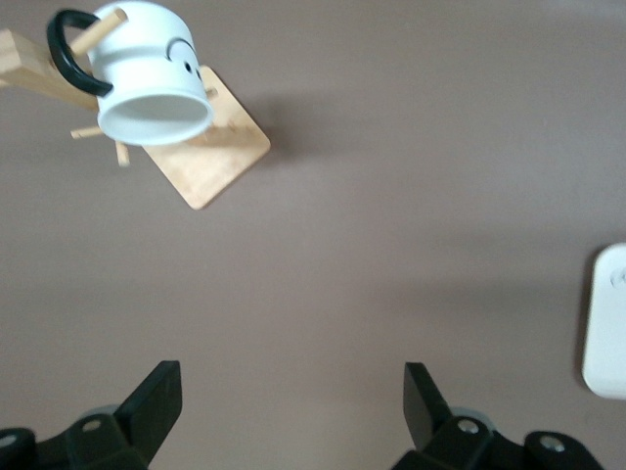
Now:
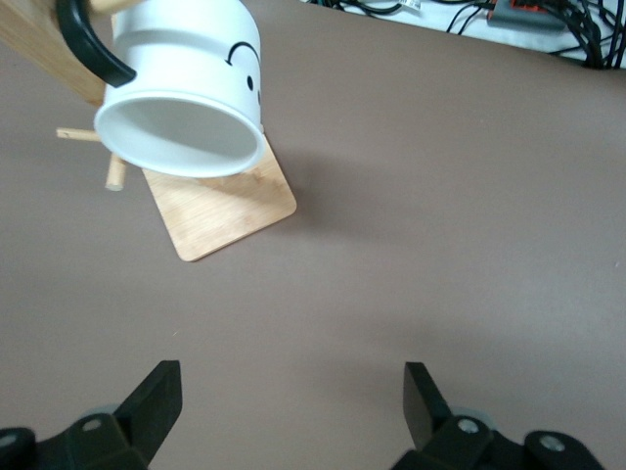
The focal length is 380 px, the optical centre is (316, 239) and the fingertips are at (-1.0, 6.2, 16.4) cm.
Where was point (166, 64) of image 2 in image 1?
[130, 73]
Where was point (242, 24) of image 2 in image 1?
[171, 25]
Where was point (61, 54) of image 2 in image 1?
[64, 86]
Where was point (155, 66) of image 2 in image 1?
[123, 76]
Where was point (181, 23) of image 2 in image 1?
[129, 42]
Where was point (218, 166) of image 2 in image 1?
[191, 129]
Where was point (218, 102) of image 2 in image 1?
[170, 89]
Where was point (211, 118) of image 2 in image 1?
[172, 100]
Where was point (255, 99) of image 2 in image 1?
[195, 77]
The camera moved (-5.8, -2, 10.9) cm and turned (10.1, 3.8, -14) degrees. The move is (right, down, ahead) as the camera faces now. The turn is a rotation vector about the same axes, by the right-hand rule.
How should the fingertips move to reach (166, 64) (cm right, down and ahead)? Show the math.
In image 1: (130, 73)
Lens distortion: small
Corrected for the turn = (130, 73) rotated by (-10.1, -3.8, 14) degrees = (149, 103)
Parallax in y = 103 - 64 = 39 px
Pixels from centre = 103 - 239 = -136 px
Depth = (focal length * move down - pixels from centre * move ahead) / parallax = (380 * (-2) - (-136) * 10.9) / 39 = (-760 - (-1482.4)) / 39 = 722.4 / 39 = 18.5 cm
Right of the camera = (x - centre x) * depth / focal length = (166 - 316) * 18.5 / 380 = -7.3 cm
Down from the camera = (y - centre y) * depth / focal length = (64 - 239) * 18.5 / 380 = -8.5 cm
From the fingertips = (right, down, depth) - fingertips = (-7.3, -8.5, 18.5) - (-1.0, 6.2, 16.4) = (-6.3, -14.7, 2.1) cm
Is that point where the fingertips would close? no
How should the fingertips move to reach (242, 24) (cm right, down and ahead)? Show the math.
In image 1: (171, 25)
Lens distortion: small
Corrected for the turn = (171, 25) rotated by (-10.1, -3.8, 14) degrees = (201, 73)
Parallax in y = 73 - 24 = 49 px
Pixels from centre = 73 - 239 = -166 px
Depth = (focal length * move down - pixels from centre * move ahead) / parallax = (380 * (-2) - (-166) * 10.9) / 49 = (-760 - (-1809.4)) / 49 = 1049.4 / 49 = 21.4 cm
Right of the camera = (x - centre x) * depth / focal length = (242 - 316) * 21.4 / 380 = -4.2 cm
Down from the camera = (y - centre y) * depth / focal length = (24 - 239) * 21.4 / 380 = -12.1 cm
From the fingertips = (right, down, depth) - fingertips = (-4.2, -12.1, 21.4) - (-1.0, 6.2, 16.4) = (-3.2, -18.3, 5.0) cm
Is that point where the fingertips would close? no
